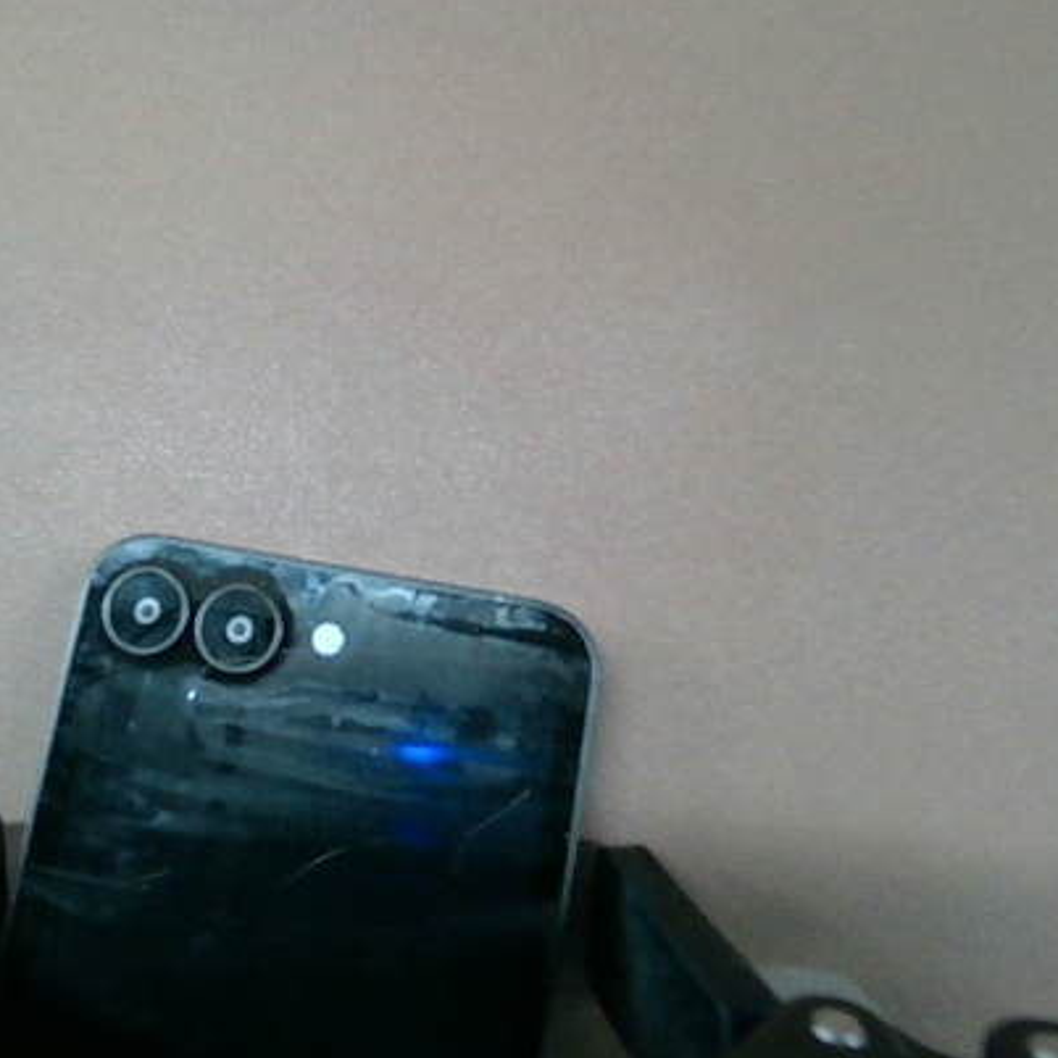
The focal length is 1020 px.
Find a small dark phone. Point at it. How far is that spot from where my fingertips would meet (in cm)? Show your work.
Where the fingertips would meet: pixel (313, 848), depth ~ 16.4 cm
Small dark phone: pixel (306, 827), depth ~ 13.5 cm
Ahead = object depth - fingertip depth = 13.5 - 16.4 = -2.9 cm
Right of the fingertips ~ 0.1 cm
Down from the fingertips ~ -1.3 cm
Distance = sqrt(ahead**2 + right**2 + down**2) = sqrt((-2.9)**2 + 0.1**2 + (-1.3)**2) = 3.2 cm
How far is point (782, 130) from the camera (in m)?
0.166
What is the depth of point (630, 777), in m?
0.148
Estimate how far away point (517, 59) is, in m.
0.172
